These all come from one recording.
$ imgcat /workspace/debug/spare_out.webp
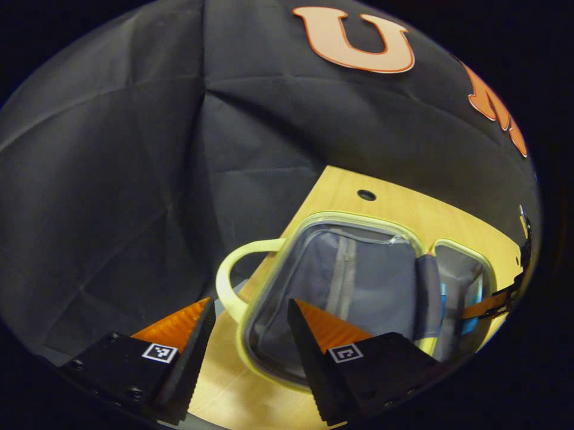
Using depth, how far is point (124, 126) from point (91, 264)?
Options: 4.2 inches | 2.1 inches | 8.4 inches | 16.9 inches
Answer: 16.9 inches
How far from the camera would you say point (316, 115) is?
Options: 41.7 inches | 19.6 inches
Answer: 19.6 inches
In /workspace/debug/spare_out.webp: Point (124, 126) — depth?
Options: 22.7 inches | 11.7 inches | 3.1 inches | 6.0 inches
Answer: 11.7 inches
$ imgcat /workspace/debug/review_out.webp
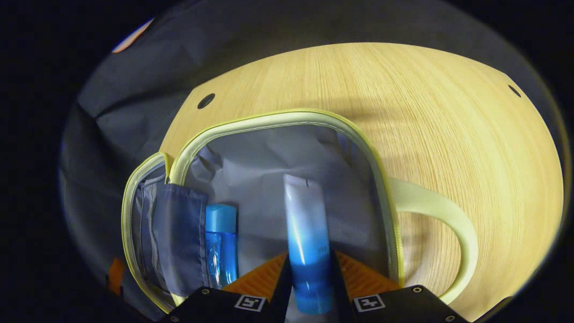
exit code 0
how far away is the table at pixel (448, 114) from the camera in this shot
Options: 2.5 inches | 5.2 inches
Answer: 5.2 inches
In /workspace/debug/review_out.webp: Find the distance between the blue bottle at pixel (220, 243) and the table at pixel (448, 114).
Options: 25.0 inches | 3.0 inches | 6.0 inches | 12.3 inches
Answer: 12.3 inches
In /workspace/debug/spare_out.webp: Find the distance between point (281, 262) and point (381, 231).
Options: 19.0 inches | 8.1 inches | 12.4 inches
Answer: 8.1 inches
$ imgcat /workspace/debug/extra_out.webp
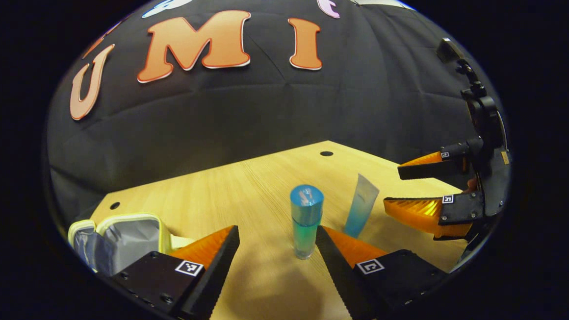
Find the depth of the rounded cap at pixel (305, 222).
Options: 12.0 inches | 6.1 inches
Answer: 6.1 inches
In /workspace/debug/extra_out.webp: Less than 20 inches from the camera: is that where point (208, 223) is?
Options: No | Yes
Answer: Yes
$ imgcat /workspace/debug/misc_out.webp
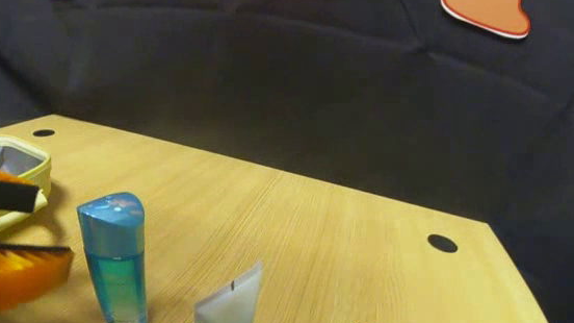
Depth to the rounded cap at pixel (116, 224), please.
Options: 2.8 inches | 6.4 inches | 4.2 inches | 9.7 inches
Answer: 6.4 inches
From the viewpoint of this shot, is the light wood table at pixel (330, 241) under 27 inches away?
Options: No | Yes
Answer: Yes
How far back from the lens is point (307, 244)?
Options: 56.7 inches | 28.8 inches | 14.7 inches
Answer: 14.7 inches
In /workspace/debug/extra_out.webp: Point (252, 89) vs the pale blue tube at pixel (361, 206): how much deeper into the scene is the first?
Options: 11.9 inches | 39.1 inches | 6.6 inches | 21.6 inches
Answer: 11.9 inches
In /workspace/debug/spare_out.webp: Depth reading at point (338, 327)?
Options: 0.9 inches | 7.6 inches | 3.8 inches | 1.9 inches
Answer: 3.8 inches
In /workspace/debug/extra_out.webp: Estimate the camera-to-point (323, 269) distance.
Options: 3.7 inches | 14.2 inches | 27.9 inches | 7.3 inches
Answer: 7.3 inches
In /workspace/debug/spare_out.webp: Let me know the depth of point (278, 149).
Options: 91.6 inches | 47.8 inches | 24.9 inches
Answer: 24.9 inches
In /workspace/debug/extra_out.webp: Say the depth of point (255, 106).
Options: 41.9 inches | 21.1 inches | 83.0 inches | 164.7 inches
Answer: 21.1 inches
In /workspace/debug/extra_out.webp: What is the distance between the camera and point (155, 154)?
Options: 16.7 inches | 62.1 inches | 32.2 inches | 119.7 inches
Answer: 16.7 inches
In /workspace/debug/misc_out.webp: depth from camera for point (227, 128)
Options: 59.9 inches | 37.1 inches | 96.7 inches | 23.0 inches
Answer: 23.0 inches
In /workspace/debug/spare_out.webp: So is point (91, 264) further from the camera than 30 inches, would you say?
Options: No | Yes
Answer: No
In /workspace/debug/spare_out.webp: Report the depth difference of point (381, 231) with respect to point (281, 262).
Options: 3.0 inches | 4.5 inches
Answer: 3.0 inches
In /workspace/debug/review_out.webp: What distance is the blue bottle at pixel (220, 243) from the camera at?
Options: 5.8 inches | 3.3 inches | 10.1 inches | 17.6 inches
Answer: 5.8 inches
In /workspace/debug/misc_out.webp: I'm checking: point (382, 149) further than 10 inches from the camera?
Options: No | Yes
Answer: Yes
